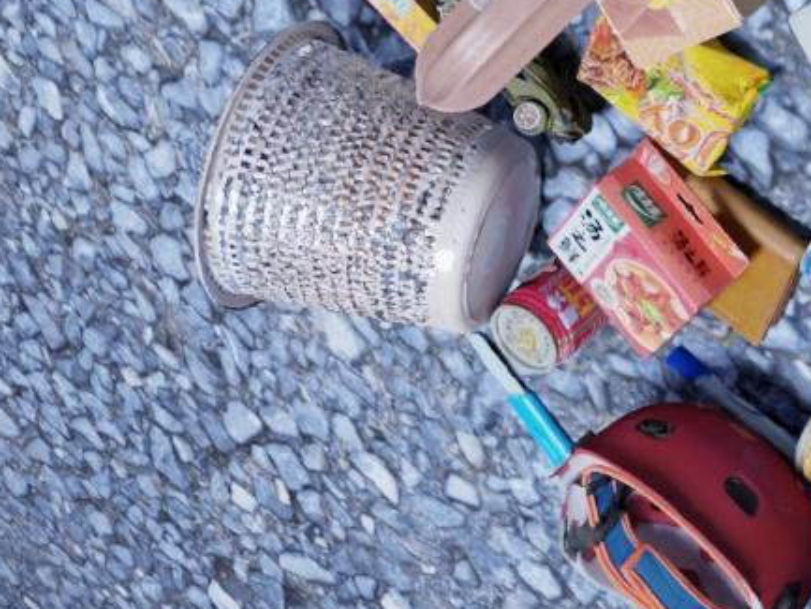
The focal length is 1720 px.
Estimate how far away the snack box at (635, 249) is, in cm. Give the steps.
Edges: (591, 187), (701, 311)
Actual size ≈ 11.5 cm
Size in pixels = √((701 − 591)² + (311 − 187)²) = 166 px
Distance from the camera = focal length × actual size / size in pixels = 1720 × 11.5 / 166 = 119.2 cm
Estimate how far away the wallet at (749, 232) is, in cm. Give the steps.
Edges: (675, 161), (802, 258)
Actual size ≈ 11.3 cm
Size in pixels = √((802 − 675)² + (258 − 161)²) = 160 px
Distance from the camera = focal length × actual size / size in pixels = 1720 × 11.3 / 160 = 121.5 cm
